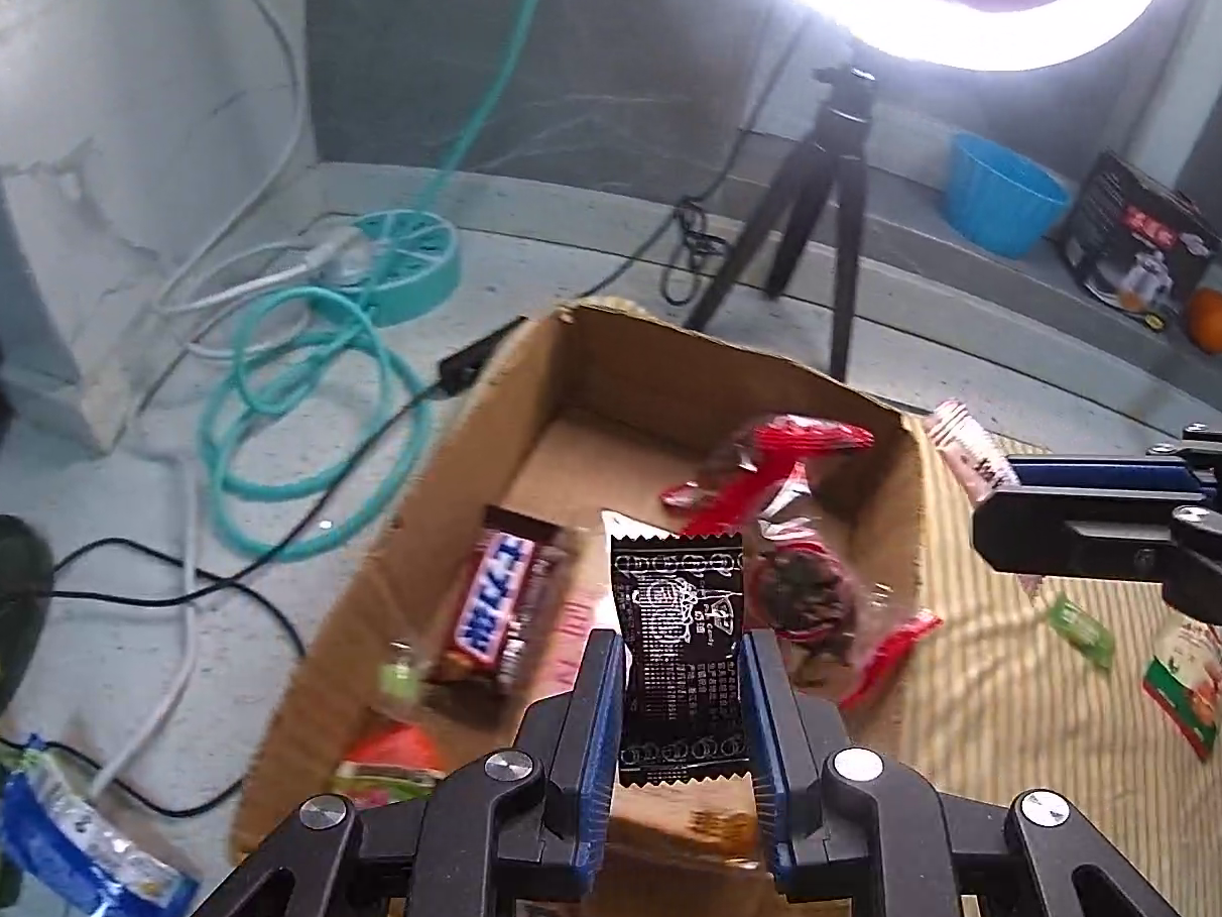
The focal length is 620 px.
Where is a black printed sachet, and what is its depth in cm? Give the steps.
Location: (682, 640)
Edge pixels: (676, 537), (684, 782)
Size in pixels = √((684 - 676)² + (782 - 537)²) = 245 px
Actual size ≈ 5.0 cm
Depth = focal length × actual size / size in pixels = 620 × 5.0 / 245 = 12.7 cm
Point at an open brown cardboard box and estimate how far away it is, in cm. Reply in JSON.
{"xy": [594, 382], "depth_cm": 29.0}
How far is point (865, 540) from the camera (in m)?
0.262
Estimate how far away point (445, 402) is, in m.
0.338
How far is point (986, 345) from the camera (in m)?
0.466
